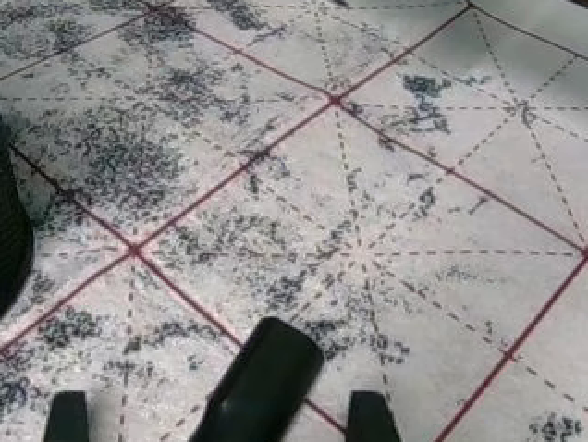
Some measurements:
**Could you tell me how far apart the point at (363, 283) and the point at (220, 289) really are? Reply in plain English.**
The distance of the point at (363, 283) from the point at (220, 289) is about 1.7 inches.

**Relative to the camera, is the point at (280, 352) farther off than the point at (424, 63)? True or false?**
False.

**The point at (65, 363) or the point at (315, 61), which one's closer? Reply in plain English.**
The point at (315, 61) and the point at (65, 363) differ in depth, and the closer of them is the point at (65, 363).

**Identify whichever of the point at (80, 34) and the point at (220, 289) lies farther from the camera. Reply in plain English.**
Checking the point at (80, 34) against the point at (220, 289), the farther from the camera turns out to be the point at (80, 34).

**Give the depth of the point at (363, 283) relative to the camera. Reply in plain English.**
The scene depth at the point at (363, 283) is 8.6 inches.

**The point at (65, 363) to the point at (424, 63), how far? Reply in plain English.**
The 3D distance between the point at (65, 363) and the point at (424, 63) comes to 7.2 inches.

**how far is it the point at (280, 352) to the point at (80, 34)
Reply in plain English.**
The 3D distance between the point at (280, 352) and the point at (80, 34) comes to 6.9 inches.

